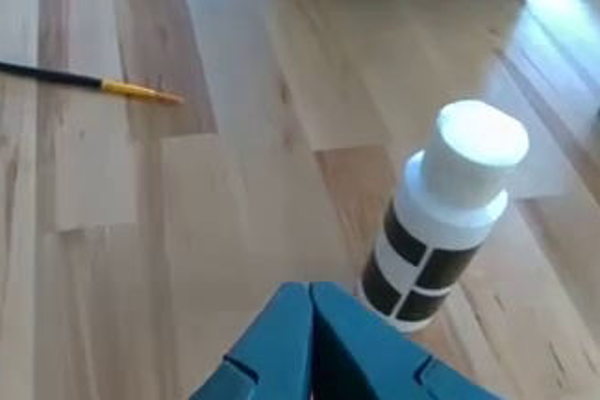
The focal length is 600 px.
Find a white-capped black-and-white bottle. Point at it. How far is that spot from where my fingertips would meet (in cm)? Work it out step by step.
Where the fingertips would meet: at (319, 302), depth ≈ 10.9 cm
White-capped black-and-white bottle: at (445, 228), depth ≈ 18.8 cm
Forward = object depth − fingertip depth = 18.8 − 10.9 = 7.9 cm
Right of the fingertips ≈ 4.7 cm
Down from the fingertips ≈ -0.9 cm
Straight-line distance = √(forward² + right² + down²) = √(7.9² + 4.7² + (-0.9)²) = 9.2 cm
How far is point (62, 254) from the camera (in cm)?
25.1
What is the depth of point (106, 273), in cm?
24.7
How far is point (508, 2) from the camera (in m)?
0.404
